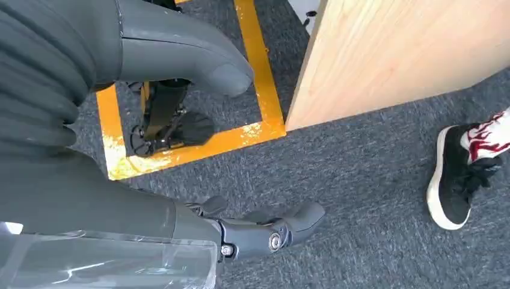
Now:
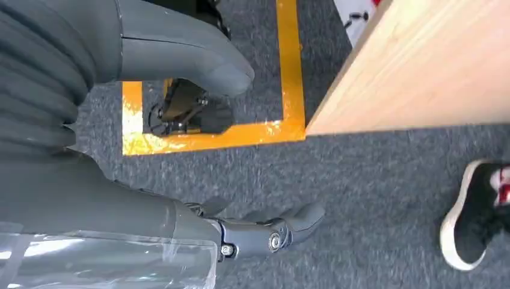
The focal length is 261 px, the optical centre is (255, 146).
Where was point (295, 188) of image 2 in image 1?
[285, 184]
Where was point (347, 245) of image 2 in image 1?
[345, 228]
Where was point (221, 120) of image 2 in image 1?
[203, 130]
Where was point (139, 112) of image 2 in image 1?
[119, 137]
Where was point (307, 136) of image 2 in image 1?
[287, 132]
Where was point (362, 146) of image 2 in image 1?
[341, 132]
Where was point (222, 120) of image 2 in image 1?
[203, 130]
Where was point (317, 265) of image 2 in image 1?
[320, 254]
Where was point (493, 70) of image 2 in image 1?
[436, 36]
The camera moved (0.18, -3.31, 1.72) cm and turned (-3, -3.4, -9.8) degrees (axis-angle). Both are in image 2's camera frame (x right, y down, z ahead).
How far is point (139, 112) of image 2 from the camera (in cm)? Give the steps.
Match in image 1: (119, 137)
Lens distortion: small
Corrected for the turn = (119, 137) rotated by (3, 3.4, 9.8) degrees = (142, 103)
Parallax in y = 103 − 112 = -9 px, too small to triangulate
Estimated depth ≈ 78.7 cm
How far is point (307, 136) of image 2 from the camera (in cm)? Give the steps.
Match in image 1: (287, 132)
Lens distortion: small
Corrected for the turn = (287, 132) rotated by (3, 3.4, 9.8) degrees = (306, 125)
Parallax in y = 125 − 136 = -11 px
Pixels from centre = 125 − 146 = -21 px
Depth = (focal length × move down − pixels from centre × move ahead) ÷ parallax = (261 × (-3.31) − (-21) × 1.72) ÷ (-11) = (-863.91 − (-36.12)) ÷ (-11) = -827.79 ÷ (-11) = 75.3 cm
